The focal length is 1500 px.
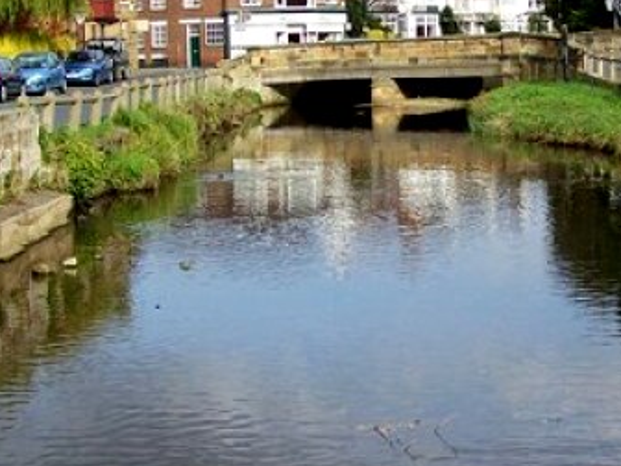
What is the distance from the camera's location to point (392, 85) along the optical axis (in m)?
71.4

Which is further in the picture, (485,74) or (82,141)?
(485,74)

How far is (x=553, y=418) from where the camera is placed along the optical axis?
13.0 m

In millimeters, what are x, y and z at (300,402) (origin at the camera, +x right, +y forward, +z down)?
(-87, 13949, 1553)

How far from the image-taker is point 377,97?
71.7 m

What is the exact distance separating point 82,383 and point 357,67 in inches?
2176

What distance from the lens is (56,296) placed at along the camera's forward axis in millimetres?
20171

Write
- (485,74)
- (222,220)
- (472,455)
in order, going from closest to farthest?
(472,455), (222,220), (485,74)

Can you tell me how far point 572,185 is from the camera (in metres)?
32.3

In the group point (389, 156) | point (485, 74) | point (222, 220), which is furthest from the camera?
point (485, 74)

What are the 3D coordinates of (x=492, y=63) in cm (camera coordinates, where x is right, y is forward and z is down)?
(844, 6921, -786)

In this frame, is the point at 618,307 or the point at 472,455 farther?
the point at 618,307

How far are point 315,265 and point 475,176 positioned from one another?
46.0 feet

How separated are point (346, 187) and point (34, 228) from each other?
35.0 feet

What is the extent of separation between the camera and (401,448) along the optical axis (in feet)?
40.1

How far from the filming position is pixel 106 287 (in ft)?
67.9

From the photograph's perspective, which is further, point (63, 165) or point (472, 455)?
point (63, 165)

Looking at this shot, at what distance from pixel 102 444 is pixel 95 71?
49304 millimetres

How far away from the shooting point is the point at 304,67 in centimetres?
7043

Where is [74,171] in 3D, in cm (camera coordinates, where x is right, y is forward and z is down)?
(-453, 2959, -121)

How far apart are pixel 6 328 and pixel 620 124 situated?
25.1m

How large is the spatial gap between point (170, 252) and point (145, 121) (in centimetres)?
1383

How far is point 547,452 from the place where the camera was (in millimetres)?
11936
